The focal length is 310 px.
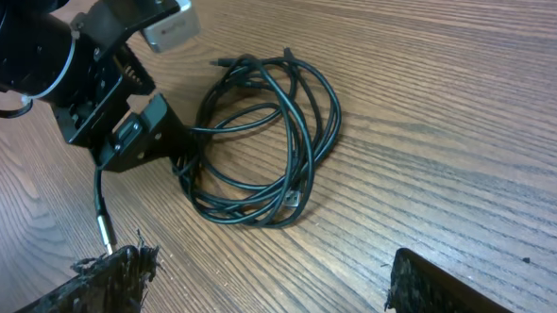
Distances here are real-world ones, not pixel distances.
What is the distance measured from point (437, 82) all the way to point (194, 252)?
24.7 centimetres

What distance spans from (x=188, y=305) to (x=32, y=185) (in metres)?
0.327

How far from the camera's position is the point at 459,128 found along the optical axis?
221mm

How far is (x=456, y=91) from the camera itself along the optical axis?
23.2 cm

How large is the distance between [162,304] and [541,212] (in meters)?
0.282

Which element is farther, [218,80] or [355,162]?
[218,80]

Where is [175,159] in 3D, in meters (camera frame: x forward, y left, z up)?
(0.290, 0.099, -0.003)

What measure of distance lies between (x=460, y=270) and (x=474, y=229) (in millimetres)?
27

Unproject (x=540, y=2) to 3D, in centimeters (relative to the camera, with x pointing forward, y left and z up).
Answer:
(23.4, -19.9, 11.8)

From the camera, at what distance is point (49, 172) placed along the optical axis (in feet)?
1.359

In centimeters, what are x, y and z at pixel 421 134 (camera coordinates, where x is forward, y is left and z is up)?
(23.0, -10.7, 1.7)

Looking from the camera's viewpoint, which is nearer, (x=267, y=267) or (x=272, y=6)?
(x=267, y=267)

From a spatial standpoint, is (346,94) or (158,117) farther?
(346,94)

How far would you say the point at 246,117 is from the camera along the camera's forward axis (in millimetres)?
307

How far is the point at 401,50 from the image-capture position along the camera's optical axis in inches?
10.47

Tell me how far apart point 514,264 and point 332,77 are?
0.628ft

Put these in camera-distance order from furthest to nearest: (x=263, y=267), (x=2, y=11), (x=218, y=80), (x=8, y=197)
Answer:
(x=8, y=197), (x=218, y=80), (x=263, y=267), (x=2, y=11)

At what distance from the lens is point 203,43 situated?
38.8cm

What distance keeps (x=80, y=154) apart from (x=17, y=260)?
0.475 feet

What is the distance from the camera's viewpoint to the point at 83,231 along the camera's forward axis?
33.8 cm

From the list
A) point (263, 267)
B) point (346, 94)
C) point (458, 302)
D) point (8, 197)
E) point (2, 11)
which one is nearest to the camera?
point (458, 302)

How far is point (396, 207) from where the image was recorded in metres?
0.217

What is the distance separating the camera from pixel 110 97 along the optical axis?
20.4 cm
